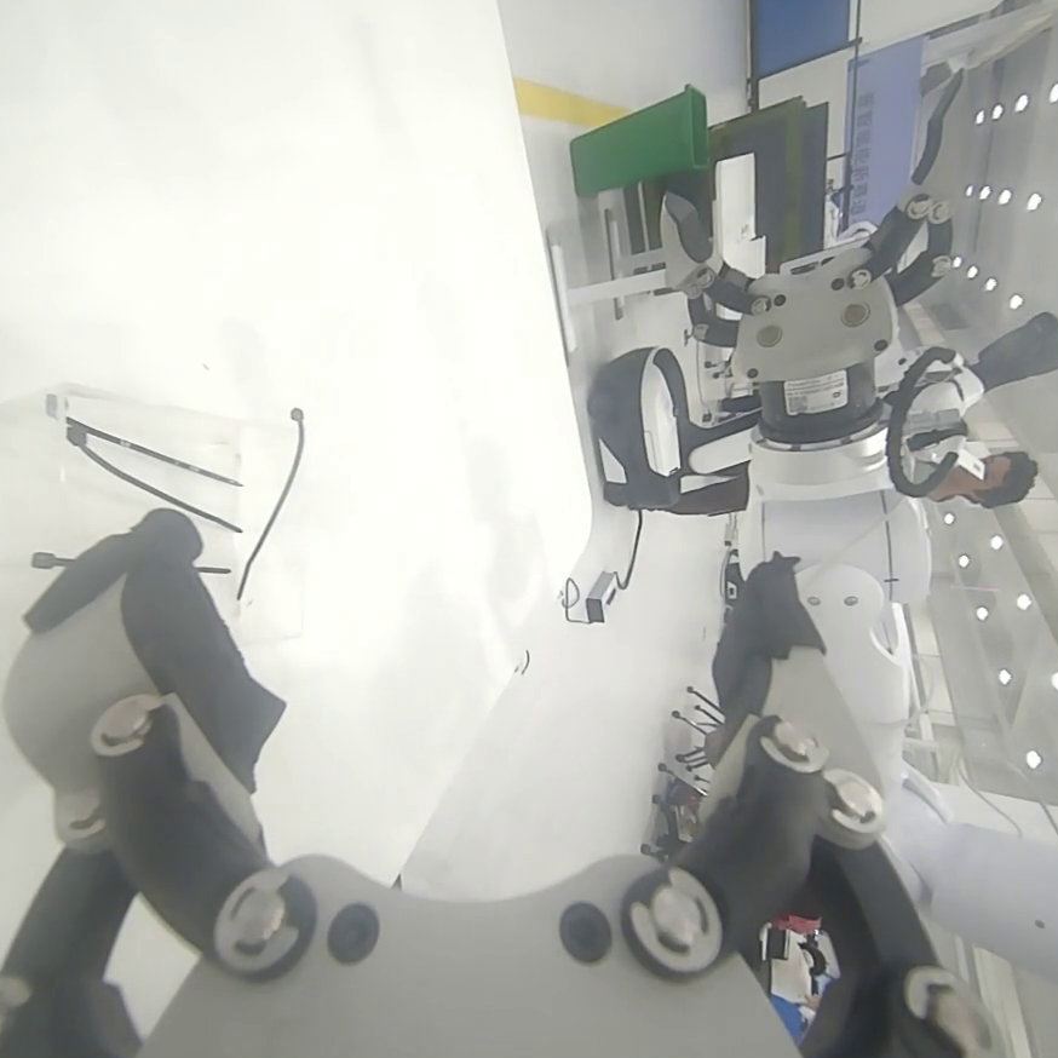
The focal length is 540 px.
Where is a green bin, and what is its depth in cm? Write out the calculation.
Location: (655, 141)
Edges: (570, 156), (706, 125)
Span in pixels = √((706 − 570)² + (156 − 125)²) = 139 px
Physical span ≈ 51.3 cm
Depth = focal length × physical span ÷ span in pixels = 540 × 51.3 ÷ 139 = 199.3 cm
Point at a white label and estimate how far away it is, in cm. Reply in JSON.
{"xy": [822, 394], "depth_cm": 29.6}
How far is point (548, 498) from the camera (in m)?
0.561
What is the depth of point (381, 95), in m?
0.338
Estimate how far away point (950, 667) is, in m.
5.680
